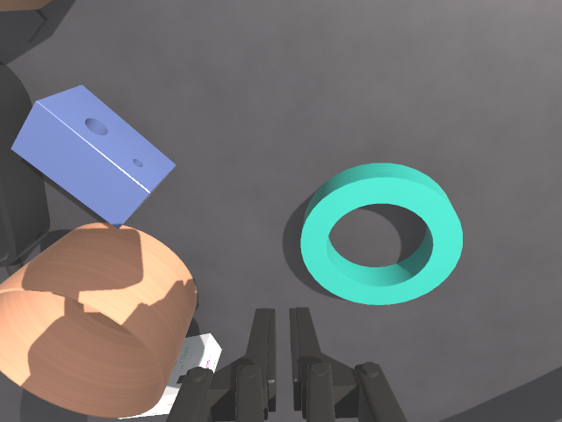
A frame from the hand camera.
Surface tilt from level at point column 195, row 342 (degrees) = 90
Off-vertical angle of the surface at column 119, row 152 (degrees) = 0
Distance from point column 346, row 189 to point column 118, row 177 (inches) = 6.0
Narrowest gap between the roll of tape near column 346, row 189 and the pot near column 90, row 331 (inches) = 4.5
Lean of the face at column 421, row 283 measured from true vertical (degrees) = 90
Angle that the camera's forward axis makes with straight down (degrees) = 32
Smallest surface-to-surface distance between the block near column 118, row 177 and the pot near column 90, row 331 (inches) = 1.3
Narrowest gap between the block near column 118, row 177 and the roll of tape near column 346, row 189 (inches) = 4.2
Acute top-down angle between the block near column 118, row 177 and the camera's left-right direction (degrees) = 44
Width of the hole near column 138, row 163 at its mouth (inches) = 0.3
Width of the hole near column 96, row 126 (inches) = 0.6
